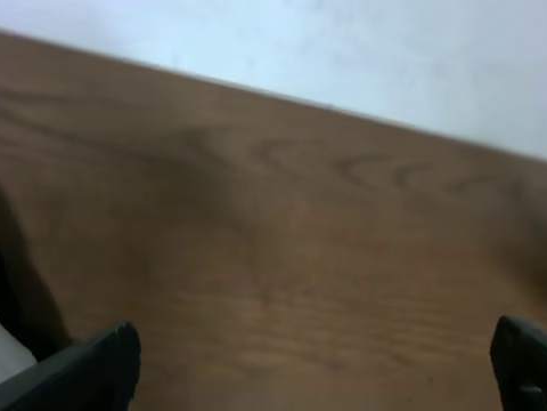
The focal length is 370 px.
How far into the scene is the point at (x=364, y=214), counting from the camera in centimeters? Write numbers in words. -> forty-seven centimetres
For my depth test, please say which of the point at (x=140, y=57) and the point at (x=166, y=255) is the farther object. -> the point at (x=140, y=57)
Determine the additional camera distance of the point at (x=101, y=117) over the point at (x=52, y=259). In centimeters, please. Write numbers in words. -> eight centimetres
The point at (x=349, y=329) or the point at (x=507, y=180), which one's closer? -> the point at (x=349, y=329)
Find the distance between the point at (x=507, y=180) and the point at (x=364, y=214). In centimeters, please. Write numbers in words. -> thirty-two centimetres
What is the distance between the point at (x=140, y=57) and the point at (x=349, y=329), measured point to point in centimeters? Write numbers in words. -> forty centimetres
